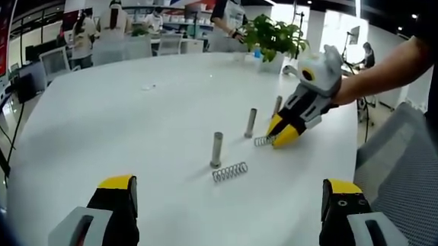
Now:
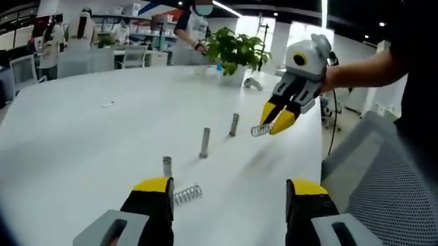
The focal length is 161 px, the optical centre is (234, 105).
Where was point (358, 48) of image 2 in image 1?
[393, 40]
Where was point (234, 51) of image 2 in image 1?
[273, 38]
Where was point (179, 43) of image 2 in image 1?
[215, 31]
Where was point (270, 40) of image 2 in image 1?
[305, 28]
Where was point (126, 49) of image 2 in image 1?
[161, 37]
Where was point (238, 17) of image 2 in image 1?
[272, 5]
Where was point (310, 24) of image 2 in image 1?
[344, 13]
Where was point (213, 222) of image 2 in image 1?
[257, 198]
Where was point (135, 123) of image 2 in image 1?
[179, 104]
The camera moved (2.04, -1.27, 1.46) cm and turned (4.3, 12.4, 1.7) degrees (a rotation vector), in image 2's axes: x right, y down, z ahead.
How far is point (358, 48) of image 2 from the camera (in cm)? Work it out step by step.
Same point in image 1: (393, 40)
Lens distortion: too large to triangulate
Depth ≈ 396.9 cm
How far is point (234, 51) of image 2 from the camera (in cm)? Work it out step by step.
Same point in image 1: (273, 38)
Lens distortion: too large to triangulate
Depth ≈ 85.3 cm
